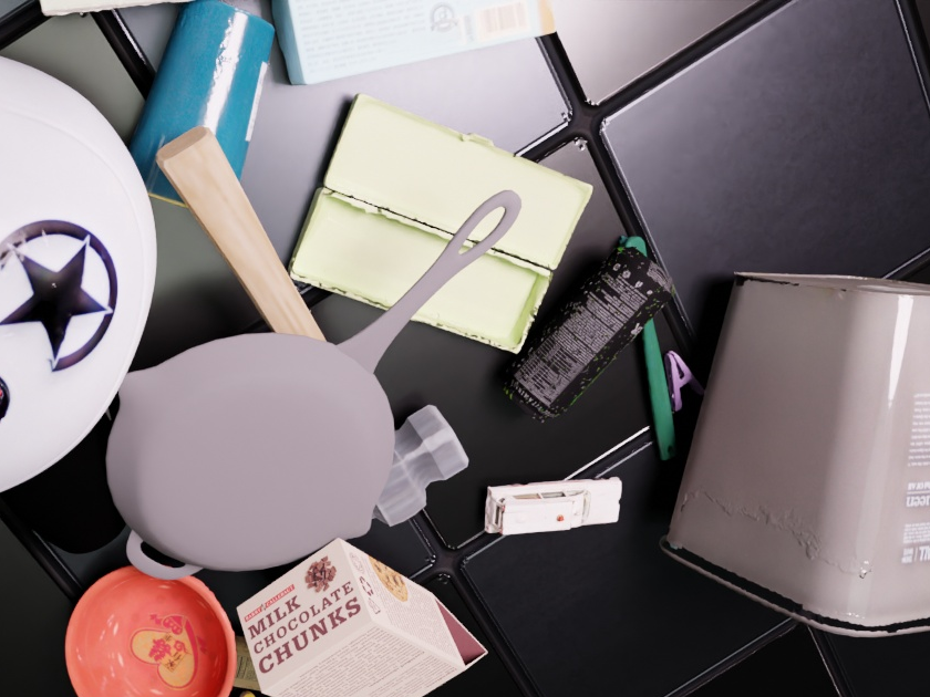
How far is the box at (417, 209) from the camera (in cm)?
71.4
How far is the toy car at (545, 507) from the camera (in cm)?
80.0
